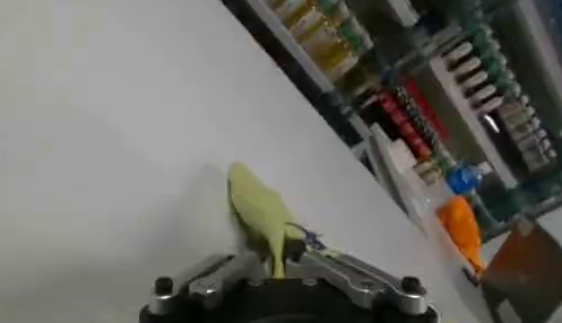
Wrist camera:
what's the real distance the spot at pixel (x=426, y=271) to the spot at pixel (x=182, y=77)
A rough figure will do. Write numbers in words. Five hundred fifty-six millimetres
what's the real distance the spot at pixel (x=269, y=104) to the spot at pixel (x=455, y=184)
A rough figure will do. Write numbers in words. Seven hundred ninety-four millimetres
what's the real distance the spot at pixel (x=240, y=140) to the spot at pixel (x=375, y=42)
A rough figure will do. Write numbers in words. One thousand two hundred fourteen millimetres
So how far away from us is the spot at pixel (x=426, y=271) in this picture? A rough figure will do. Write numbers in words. Six hundred sixty-seven millimetres
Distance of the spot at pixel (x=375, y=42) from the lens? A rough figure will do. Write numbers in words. One thousand four hundred two millimetres
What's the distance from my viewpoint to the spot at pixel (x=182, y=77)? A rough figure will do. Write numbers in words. Three hundred seven millimetres
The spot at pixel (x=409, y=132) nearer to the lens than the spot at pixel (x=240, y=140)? No
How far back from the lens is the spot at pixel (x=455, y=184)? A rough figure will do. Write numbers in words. One thousand sixty-seven millimetres
